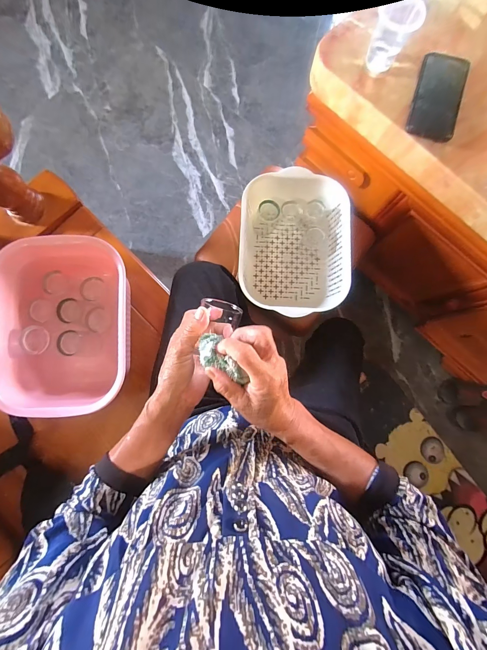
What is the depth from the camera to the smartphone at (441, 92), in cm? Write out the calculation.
Edge pixels: (448, 55), (427, 140)
True size across the line of sight ≈ 14.4 cm
Apparent size = √((448 - 427)² + (140 - 55)²) = 88 px
Focal length ≈ 290 px
Distance = focal length × true size / apparent size = 290 × 14.4 / 88 = 47.5 cm
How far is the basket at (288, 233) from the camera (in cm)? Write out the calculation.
Edge pixels: (294, 166), (294, 318)
True size across the line of sight ≈ 32.5 cm
Apparent size = 318 - 166 = 152 px
Distance = focal length × true size / apparent size = 290 × 32.5 / 152 = 62.0 cm
